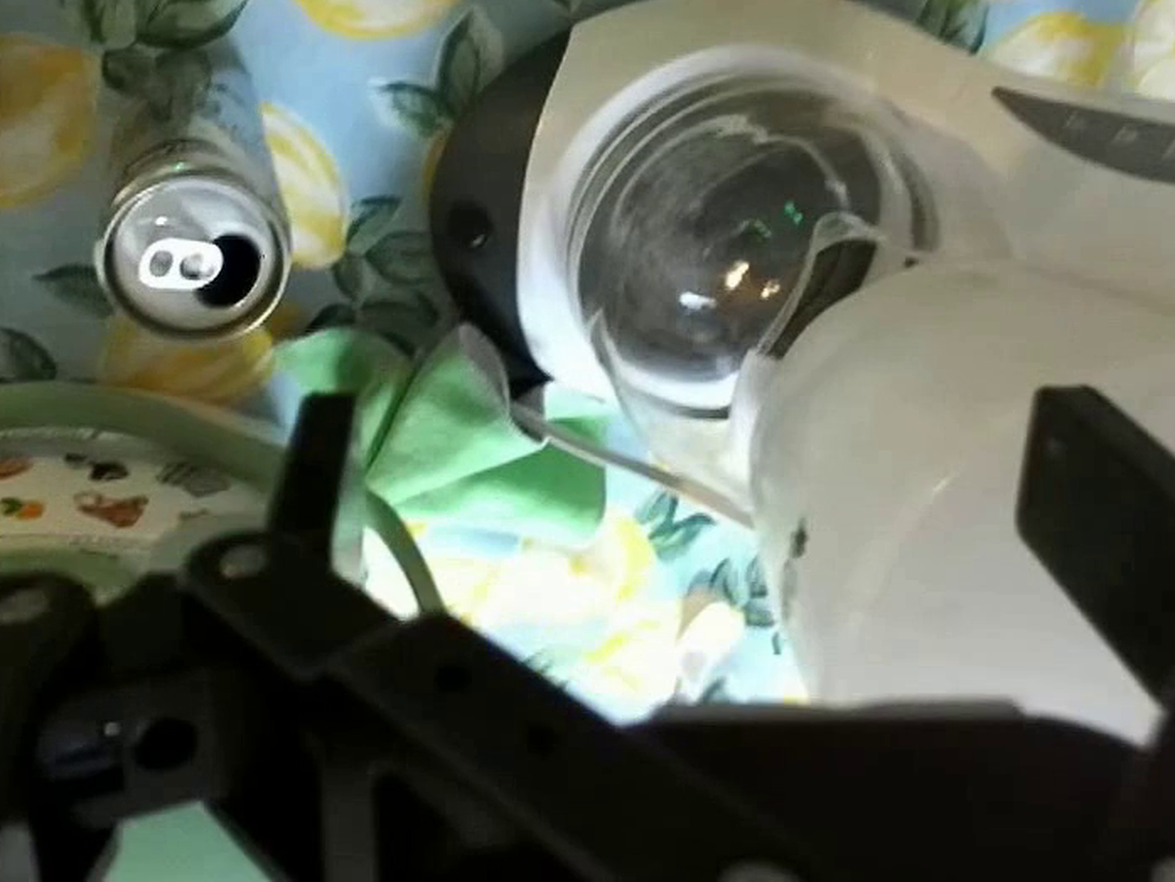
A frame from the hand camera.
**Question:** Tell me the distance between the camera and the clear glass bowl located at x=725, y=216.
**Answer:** The clear glass bowl located at x=725, y=216 sits about 0.450 m away.

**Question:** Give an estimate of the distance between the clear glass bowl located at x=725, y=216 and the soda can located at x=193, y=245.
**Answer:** Estimated: 0.197 m.

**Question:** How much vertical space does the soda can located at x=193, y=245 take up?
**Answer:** It stands 0.156 m high.

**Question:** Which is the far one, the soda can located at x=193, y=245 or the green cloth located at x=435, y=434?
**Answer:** The green cloth, I'd say.

